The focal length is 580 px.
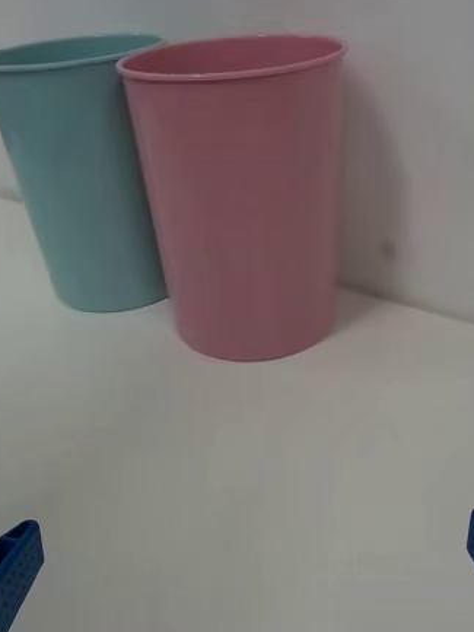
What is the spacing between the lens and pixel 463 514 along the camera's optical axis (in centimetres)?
32.9

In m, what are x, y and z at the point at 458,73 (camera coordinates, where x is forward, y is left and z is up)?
(0.425, -0.161, 0.175)

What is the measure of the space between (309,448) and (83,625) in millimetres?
178

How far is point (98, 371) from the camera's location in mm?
483

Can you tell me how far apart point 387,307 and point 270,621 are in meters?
0.324

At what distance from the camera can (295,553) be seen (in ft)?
1.038

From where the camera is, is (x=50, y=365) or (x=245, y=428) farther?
(x=50, y=365)

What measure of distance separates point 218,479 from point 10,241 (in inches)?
19.51

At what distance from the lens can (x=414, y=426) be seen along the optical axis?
39.6 cm

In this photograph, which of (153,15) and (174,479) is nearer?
(174,479)

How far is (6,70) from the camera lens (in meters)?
0.449

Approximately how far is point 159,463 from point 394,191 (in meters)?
0.299

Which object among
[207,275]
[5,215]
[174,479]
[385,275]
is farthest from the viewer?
[5,215]

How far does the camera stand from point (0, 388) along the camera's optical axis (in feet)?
1.556

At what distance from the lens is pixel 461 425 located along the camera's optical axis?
0.392m

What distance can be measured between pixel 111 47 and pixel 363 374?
0.392 metres

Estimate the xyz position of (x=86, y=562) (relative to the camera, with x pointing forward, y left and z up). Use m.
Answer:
(0.324, 0.088, -0.144)

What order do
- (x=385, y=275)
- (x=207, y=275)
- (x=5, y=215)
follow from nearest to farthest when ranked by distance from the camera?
1. (x=207, y=275)
2. (x=385, y=275)
3. (x=5, y=215)

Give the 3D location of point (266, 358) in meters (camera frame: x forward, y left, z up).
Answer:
(0.479, -0.025, -0.036)

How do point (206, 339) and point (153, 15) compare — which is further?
point (153, 15)

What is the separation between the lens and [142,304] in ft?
1.851

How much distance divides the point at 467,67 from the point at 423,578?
34.9 cm

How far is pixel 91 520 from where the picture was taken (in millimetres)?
350
